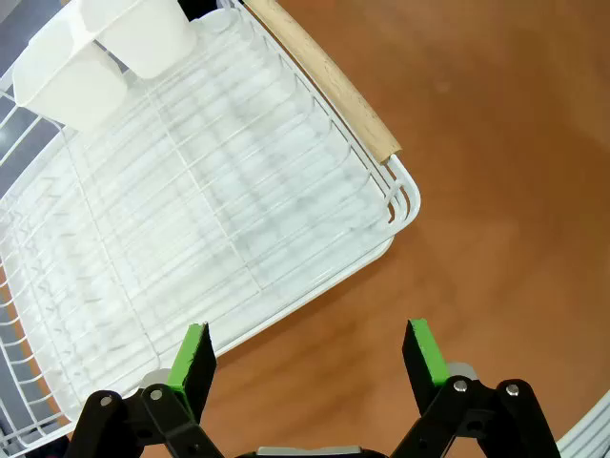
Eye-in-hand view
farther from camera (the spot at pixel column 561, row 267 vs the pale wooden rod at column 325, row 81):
the spot at pixel column 561, row 267
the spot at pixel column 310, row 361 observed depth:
28.1 cm
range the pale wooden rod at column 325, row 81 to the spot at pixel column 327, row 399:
24.7 cm
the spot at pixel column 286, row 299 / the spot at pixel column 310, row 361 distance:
5.7 cm
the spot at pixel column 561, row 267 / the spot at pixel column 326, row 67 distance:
27.8 cm
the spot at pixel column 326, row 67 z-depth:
16.2 cm
